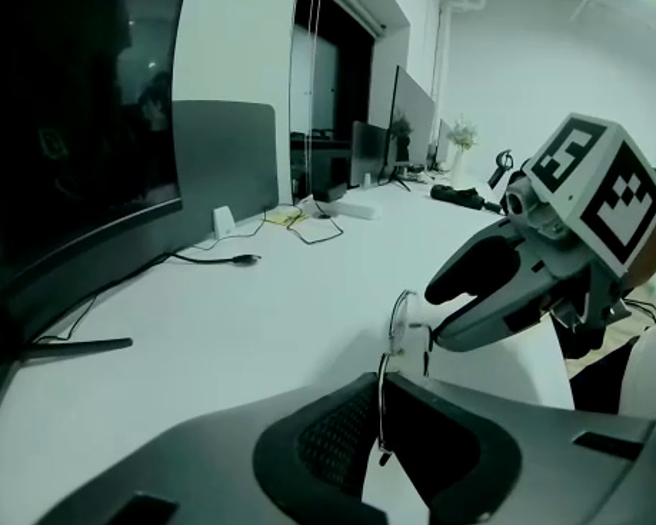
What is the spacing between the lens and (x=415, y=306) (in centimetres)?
24.6

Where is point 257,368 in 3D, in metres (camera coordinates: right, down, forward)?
(-0.068, 0.097, 0.191)

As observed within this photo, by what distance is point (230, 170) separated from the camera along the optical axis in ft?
1.36

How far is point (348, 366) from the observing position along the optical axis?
18.6cm

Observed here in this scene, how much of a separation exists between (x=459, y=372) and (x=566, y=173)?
185mm

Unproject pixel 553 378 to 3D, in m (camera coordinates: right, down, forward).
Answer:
(0.221, 0.120, 0.126)

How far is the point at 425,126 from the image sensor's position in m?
0.98

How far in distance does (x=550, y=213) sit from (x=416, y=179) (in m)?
1.20

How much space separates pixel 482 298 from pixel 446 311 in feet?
0.40

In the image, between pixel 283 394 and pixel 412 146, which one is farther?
pixel 412 146

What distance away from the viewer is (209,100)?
324 mm

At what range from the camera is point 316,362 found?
7.62 inches

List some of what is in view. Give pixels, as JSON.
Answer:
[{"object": "cube", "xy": [593, 183]}]

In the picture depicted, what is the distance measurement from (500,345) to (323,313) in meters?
0.21

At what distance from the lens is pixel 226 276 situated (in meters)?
0.32

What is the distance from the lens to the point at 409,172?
4.224 feet

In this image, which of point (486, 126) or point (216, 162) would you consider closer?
point (216, 162)

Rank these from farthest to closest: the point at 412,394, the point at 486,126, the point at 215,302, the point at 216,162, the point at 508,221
the point at 486,126 > the point at 216,162 > the point at 215,302 > the point at 508,221 > the point at 412,394
